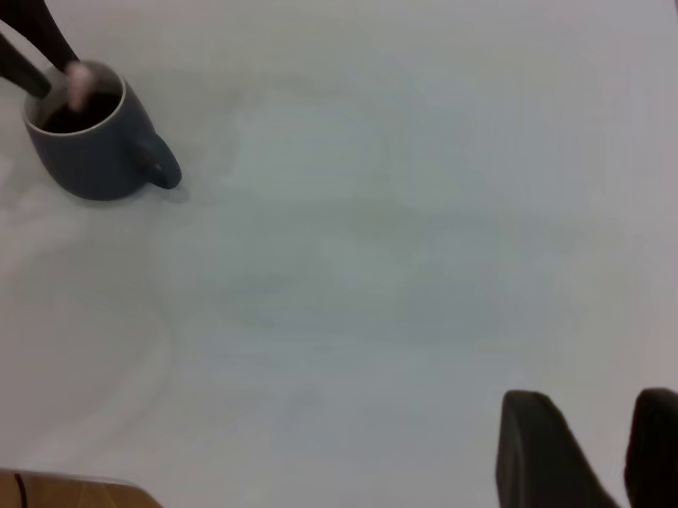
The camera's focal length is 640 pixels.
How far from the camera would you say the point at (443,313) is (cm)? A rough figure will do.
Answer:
53 cm.
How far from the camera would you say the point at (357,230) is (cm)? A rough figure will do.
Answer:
56 cm.
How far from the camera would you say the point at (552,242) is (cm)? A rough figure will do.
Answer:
56 cm.
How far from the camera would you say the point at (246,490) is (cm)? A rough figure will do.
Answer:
46 cm.
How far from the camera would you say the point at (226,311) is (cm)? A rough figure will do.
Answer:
52 cm.
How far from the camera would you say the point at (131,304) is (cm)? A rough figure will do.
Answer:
53 cm.
